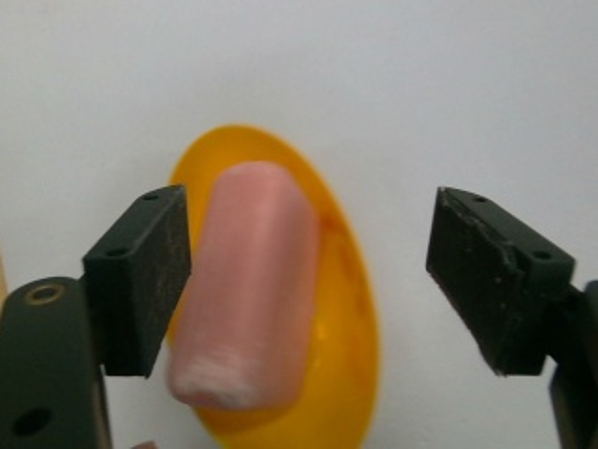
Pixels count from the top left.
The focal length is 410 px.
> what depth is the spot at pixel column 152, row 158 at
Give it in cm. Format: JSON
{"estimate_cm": 21}
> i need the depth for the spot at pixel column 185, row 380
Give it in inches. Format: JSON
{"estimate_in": 5}
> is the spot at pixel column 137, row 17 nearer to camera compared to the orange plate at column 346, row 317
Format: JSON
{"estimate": false}
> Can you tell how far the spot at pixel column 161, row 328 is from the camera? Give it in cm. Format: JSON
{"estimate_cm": 9}
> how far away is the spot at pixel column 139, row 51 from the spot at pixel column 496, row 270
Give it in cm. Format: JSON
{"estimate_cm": 23}
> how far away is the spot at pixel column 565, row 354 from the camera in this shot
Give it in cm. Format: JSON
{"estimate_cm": 7}
